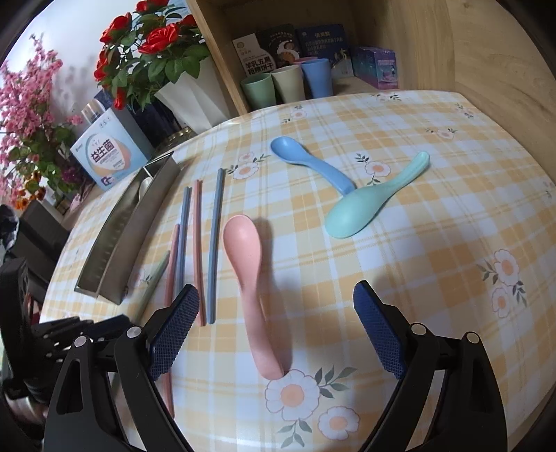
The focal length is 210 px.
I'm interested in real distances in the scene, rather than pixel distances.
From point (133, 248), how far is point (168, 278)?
0.092m

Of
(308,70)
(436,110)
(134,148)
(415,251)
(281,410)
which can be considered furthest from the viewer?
(134,148)

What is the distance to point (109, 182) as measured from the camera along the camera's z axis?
0.596 metres

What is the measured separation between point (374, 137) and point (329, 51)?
48.2 centimetres

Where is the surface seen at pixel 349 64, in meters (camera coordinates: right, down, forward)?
(0.241, -0.537, 0.510)

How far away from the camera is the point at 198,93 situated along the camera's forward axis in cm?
36.4

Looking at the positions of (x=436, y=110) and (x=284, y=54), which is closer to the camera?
(x=436, y=110)

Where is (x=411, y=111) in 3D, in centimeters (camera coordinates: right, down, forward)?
(24.7, -21.6, 28.4)

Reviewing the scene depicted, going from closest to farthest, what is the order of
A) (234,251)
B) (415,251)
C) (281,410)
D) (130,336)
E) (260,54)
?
(130,336) → (281,410) → (415,251) → (234,251) → (260,54)

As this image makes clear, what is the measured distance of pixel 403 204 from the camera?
0.177m

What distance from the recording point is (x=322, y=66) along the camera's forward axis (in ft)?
1.226

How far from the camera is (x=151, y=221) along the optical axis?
294mm

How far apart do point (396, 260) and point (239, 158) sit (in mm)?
268

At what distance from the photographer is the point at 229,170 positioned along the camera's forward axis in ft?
1.010

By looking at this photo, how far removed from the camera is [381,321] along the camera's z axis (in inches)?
3.01

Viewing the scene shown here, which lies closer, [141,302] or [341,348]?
[341,348]

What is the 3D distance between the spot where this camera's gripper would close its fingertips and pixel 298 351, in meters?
0.051

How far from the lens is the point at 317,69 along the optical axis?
380 millimetres

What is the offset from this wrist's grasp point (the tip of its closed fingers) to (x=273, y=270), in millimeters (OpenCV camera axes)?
(-2, -3, 53)

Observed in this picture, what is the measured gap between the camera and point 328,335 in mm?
134

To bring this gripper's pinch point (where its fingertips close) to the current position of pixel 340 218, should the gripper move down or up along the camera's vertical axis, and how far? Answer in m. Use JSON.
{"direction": "up", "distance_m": 0.047}

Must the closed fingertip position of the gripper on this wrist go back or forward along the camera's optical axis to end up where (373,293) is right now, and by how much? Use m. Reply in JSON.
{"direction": "back", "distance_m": 0.035}

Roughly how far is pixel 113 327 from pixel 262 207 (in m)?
0.212

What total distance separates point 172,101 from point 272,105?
0.227 m

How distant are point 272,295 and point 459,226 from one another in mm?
183

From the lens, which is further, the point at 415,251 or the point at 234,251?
the point at 234,251

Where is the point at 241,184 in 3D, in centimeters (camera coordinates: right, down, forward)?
(-4.3, -6.0, 27.4)
